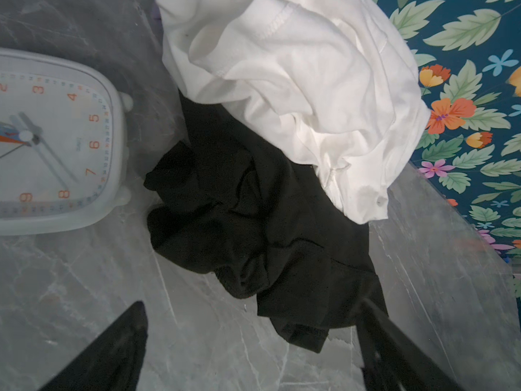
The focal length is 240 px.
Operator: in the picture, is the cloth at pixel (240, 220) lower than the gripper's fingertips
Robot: No.
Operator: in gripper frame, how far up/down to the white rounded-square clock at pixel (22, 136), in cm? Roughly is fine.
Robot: You'd move 5 cm up.
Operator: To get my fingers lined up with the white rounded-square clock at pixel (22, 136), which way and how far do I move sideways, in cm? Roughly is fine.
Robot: It comes to 13 cm to the left.
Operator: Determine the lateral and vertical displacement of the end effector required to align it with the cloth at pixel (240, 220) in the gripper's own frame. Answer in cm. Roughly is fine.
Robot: Go 1 cm to the left and 3 cm down.
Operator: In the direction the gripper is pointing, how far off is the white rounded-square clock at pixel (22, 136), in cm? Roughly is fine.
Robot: That'd be 7 cm.
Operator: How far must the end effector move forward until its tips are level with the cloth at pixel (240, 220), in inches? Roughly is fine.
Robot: About 4 in.
